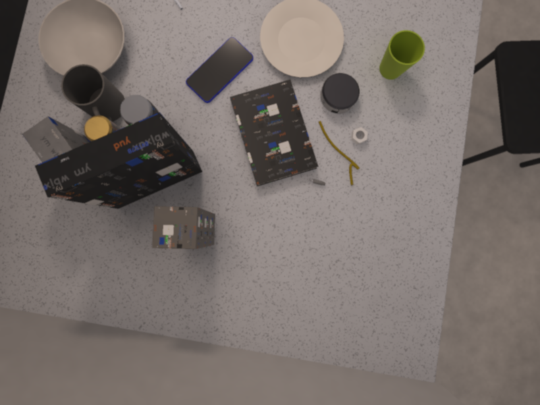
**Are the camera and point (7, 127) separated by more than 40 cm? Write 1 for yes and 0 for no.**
1

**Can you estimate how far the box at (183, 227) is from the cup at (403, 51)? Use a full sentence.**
Taking depth into account, the cup at (403, 51) and the box at (183, 227) are 62.3 cm apart.

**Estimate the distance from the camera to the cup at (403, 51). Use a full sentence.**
From the viewpoint of this photo, the cup at (403, 51) is 78.0 cm away.

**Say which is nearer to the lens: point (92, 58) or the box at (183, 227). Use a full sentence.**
The nearer to the camera, of point (92, 58) and the box at (183, 227), is the box at (183, 227).

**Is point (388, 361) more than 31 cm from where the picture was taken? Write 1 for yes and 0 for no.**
1

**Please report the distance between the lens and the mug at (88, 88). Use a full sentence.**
The mug at (88, 88) has a depth from the camera of 77.1 cm.

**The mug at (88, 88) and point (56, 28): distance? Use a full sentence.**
The distance separating the mug at (88, 88) and point (56, 28) is roughly 16.3 cm.

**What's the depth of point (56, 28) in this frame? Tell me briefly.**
Along the camera's viewing axis, point (56, 28) is 78.4 cm out.

